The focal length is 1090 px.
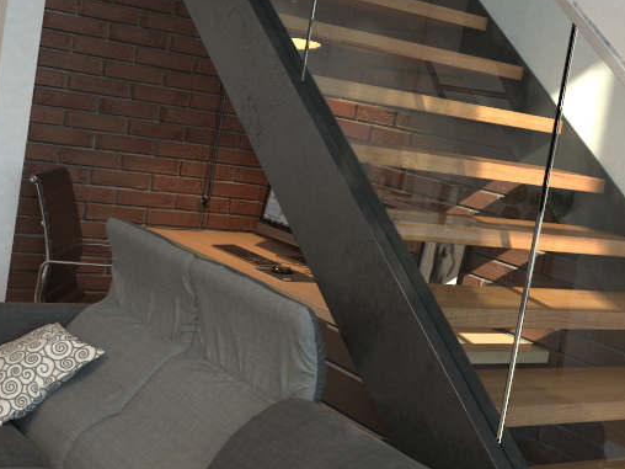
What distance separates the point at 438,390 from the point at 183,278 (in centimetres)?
106

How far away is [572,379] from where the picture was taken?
2228 millimetres

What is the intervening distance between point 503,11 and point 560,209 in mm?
504

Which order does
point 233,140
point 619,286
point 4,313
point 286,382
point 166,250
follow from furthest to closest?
point 233,140
point 4,313
point 166,250
point 286,382
point 619,286

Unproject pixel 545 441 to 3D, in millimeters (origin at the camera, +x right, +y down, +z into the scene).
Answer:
(494, 439, 2283)

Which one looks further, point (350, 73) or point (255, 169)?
point (255, 169)

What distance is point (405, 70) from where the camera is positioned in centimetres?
277

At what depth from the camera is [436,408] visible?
2520mm

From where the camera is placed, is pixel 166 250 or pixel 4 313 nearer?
pixel 166 250

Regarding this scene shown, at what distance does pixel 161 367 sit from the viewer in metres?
3.28

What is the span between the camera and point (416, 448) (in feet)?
8.43

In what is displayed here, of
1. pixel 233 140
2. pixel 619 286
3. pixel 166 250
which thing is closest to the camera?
pixel 619 286

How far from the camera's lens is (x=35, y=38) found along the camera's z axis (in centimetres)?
487

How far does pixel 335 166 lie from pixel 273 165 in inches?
12.4

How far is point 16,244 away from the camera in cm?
502

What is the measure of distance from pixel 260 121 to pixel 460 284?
997mm

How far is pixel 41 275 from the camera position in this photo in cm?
457

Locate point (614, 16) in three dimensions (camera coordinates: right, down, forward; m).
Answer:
(1.04, -0.75, 3.69)

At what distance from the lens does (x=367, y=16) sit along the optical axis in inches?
115

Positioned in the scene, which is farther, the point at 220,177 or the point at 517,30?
the point at 220,177

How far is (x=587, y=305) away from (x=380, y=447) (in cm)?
57

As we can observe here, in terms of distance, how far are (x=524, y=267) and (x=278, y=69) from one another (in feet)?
3.77

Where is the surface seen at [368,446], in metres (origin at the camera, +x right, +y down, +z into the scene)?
(0.13, 0.47, 2.44)
